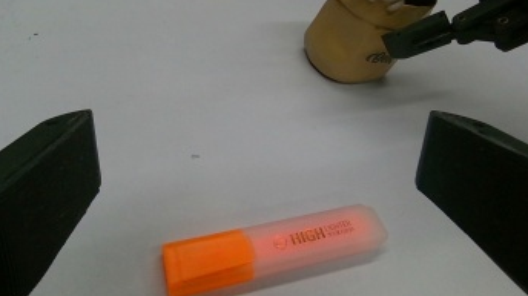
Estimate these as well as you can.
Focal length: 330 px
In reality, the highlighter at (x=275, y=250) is 2.4 centimetres wide.
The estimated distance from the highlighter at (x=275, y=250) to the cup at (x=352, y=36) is 17.7 centimetres.
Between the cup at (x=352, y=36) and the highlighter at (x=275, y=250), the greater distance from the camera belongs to the cup.
